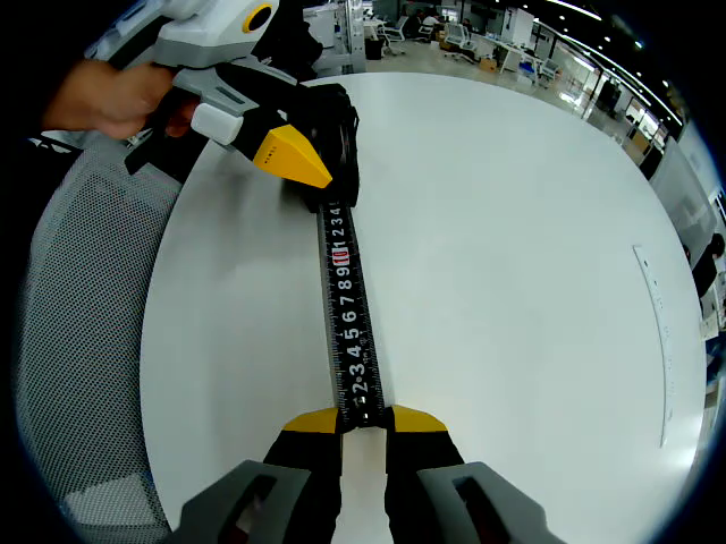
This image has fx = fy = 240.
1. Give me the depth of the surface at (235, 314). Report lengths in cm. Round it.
15 centimetres.
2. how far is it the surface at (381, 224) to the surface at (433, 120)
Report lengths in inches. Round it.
7 inches.
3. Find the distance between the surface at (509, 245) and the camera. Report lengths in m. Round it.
0.16 metres.
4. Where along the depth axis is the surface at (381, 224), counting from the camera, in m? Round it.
0.17 metres.
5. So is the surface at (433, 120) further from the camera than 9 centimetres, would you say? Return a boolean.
True
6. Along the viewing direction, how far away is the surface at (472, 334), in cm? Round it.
14 centimetres.
